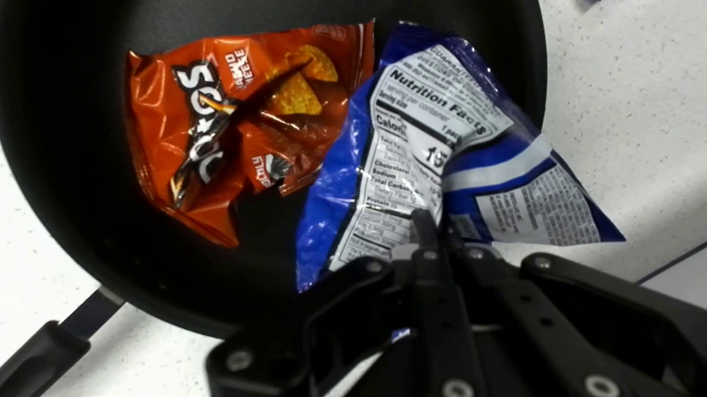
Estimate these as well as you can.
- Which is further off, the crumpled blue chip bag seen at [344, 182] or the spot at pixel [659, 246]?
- the spot at pixel [659, 246]
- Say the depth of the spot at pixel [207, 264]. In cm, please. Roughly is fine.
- 27 centimeters
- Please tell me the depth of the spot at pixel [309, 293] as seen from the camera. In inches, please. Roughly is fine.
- 4 inches
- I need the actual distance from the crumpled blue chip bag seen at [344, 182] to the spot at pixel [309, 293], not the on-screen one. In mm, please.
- 67 millimeters
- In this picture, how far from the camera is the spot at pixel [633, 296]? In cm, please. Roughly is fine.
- 10 centimeters
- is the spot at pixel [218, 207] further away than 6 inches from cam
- yep
